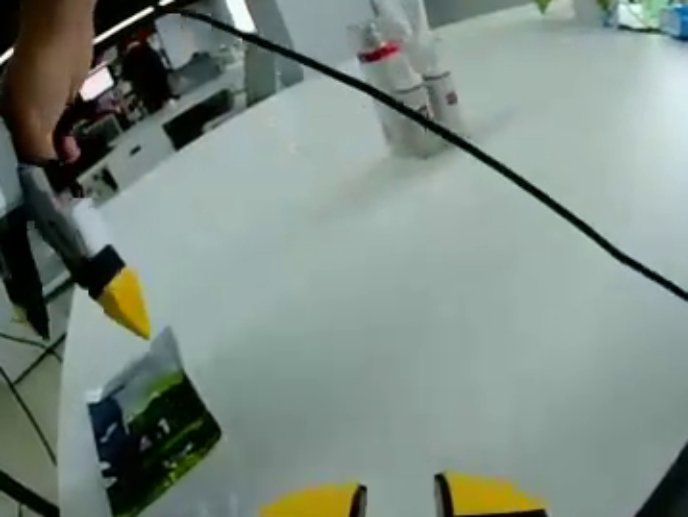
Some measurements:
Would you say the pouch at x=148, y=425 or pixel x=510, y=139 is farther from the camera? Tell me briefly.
Pixel x=510, y=139, by depth.
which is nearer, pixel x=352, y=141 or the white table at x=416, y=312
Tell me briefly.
Closer: the white table at x=416, y=312
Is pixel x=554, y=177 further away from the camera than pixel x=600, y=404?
yes
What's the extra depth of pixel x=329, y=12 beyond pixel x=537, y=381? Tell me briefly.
Approximately 242.3 cm.
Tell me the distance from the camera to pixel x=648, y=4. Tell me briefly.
74.5 cm from the camera.
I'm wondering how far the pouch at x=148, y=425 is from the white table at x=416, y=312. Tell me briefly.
Just about 22.0 cm.
